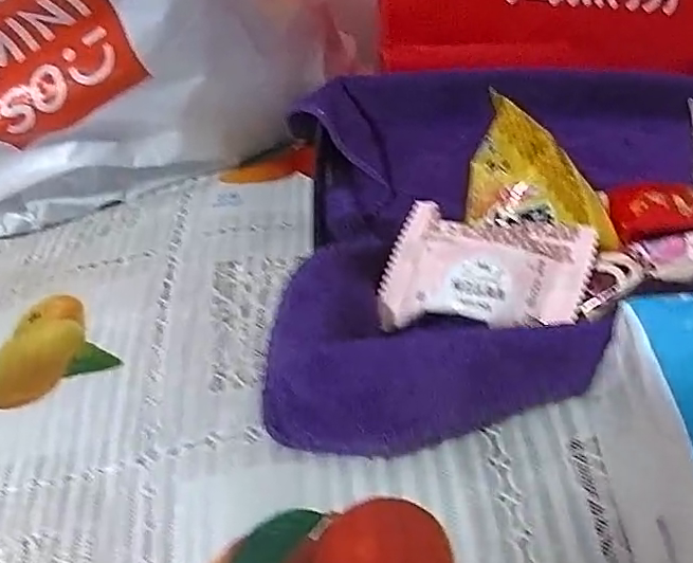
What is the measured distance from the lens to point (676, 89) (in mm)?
342

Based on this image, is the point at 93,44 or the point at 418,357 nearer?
the point at 418,357

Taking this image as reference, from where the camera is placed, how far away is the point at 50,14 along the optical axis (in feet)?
0.89

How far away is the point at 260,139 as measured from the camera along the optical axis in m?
0.36

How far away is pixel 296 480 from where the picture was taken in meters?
0.21

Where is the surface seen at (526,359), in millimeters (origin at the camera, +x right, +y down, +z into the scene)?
(56, 24, 196)

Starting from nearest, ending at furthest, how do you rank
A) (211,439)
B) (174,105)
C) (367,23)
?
1. (211,439)
2. (174,105)
3. (367,23)

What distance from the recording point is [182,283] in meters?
0.29

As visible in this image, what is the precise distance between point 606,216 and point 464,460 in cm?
11.6

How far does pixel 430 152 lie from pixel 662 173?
0.12 meters

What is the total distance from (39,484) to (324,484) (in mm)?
116

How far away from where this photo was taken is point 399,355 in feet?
0.64

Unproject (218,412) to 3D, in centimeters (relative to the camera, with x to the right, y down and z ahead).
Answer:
(-4.8, 4.5, 23.4)

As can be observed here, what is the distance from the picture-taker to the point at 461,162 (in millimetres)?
334

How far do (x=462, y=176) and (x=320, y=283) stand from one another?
0.13m

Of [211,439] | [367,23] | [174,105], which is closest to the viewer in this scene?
[211,439]

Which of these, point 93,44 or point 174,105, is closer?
point 93,44

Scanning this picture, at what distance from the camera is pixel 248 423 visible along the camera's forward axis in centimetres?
22.8

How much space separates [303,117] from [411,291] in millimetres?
140

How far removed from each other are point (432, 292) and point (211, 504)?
4.17 inches

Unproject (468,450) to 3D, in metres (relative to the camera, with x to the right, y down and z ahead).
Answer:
(0.040, 0.056, 0.207)

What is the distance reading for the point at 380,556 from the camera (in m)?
0.18
